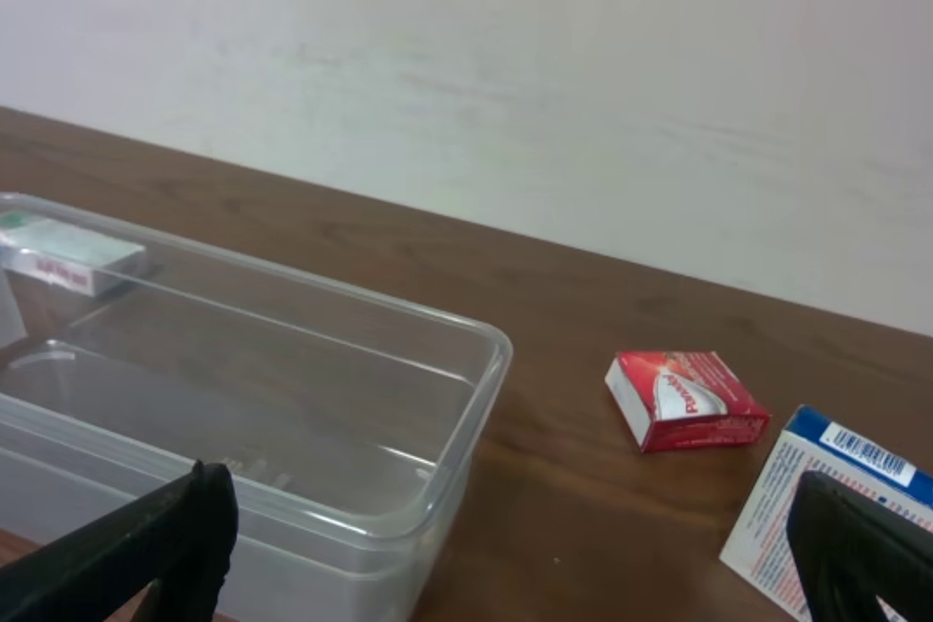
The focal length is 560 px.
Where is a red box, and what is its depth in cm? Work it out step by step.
Pixel: (686, 403)
Edges: (617, 402), (755, 402)
Size in the image = 755 - 617 = 138 px
Real size ≈ 9.0 cm
Depth = focal length × real size / size in the image = 560 × 9.0 / 138 = 36.5 cm
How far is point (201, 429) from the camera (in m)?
0.32
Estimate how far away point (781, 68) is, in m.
0.49
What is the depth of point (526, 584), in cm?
26.9
